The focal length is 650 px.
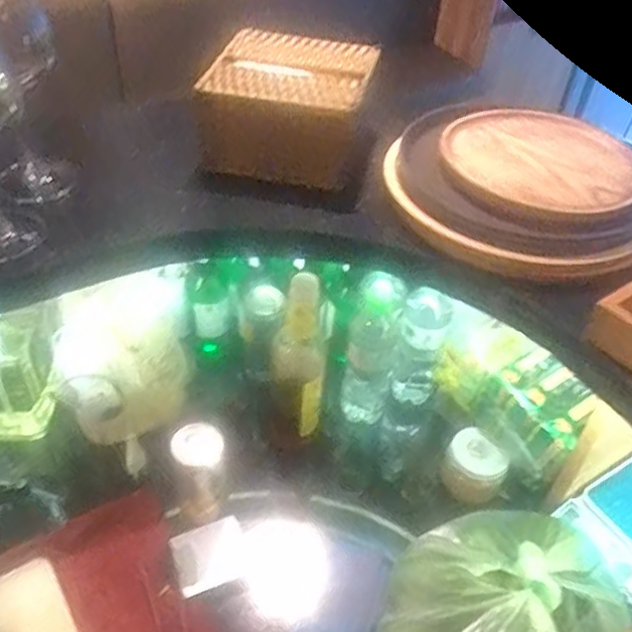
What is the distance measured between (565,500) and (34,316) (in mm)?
677

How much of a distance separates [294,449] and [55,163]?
0.47 metres

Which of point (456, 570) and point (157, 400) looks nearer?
point (456, 570)

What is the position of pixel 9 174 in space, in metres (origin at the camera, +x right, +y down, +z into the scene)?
(-0.315, -0.145, 0.673)

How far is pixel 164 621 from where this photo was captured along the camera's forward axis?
0.69 m

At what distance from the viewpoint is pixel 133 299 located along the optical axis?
0.88 meters

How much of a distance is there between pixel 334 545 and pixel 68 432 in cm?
40.2

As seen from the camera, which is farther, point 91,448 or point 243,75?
point 91,448

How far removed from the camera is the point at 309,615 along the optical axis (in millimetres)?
679

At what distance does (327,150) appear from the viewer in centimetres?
67.1

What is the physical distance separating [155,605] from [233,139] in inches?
19.75

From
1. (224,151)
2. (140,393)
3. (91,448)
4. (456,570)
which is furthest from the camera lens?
(91,448)

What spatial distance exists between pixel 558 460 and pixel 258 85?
20.77 inches

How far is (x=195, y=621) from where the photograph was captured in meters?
0.69

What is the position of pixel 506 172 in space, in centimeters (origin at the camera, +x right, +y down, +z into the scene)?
(19.5, -14.7, 67.0)

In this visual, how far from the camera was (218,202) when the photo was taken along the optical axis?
27.76 inches

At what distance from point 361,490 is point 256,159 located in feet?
1.77

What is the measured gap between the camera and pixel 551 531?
0.69 m

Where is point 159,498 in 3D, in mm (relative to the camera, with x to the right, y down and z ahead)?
(-182, 213, 763)

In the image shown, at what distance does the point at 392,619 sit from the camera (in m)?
0.65

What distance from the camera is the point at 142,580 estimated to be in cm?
71.3

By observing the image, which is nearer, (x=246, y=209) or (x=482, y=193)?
(x=482, y=193)

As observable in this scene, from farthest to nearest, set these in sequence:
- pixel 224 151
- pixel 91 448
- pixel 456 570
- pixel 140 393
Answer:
pixel 91 448
pixel 140 393
pixel 224 151
pixel 456 570
